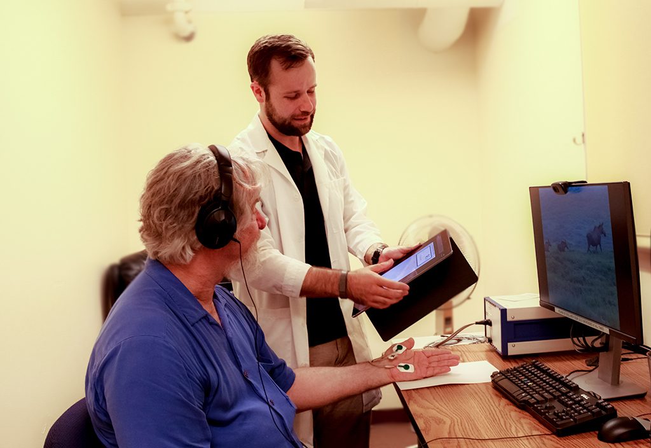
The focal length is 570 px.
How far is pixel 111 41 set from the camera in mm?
3256

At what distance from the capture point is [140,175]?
137 inches

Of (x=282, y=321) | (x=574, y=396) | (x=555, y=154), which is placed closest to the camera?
(x=574, y=396)

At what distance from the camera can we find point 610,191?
1233 mm

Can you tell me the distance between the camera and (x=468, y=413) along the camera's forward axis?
1270mm

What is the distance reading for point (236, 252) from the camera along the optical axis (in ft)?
4.16

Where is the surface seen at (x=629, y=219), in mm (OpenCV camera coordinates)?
(627, -10, 1176)

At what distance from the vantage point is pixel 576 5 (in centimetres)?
222

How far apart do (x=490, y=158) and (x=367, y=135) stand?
75cm

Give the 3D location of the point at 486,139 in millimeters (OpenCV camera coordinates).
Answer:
(968, -506, 3418)

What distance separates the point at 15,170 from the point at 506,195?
2.38 m

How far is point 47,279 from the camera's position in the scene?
232 centimetres

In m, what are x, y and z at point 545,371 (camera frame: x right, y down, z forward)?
(0.53, 0.35, 1.37)

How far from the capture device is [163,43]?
136 inches

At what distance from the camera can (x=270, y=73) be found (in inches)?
73.4

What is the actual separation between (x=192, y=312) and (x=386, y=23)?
2844 millimetres

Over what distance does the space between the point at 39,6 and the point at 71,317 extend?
1341 millimetres

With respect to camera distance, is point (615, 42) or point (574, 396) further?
point (615, 42)

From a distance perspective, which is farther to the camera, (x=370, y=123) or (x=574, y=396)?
(x=370, y=123)

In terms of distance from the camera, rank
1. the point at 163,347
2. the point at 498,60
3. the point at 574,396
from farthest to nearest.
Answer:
the point at 498,60 > the point at 574,396 > the point at 163,347

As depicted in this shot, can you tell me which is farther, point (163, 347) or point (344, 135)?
point (344, 135)

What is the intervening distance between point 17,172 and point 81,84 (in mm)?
844

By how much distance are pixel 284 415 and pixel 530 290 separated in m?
1.90
